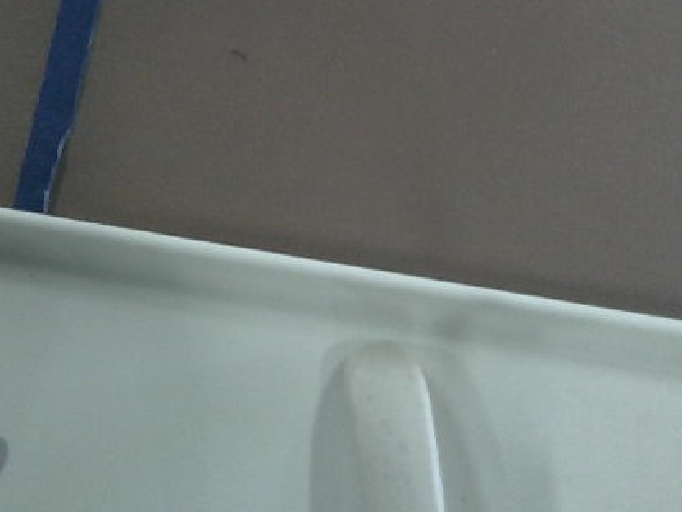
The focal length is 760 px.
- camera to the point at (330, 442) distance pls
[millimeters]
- 171 millimeters
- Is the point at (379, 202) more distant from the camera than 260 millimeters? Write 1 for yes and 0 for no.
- 0
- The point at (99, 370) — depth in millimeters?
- 172 millimeters
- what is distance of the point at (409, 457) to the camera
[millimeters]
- 170 millimeters
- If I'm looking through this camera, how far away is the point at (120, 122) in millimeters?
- 184 millimeters
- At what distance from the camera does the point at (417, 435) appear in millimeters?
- 170 millimeters
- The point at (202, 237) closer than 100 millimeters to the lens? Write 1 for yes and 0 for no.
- 0
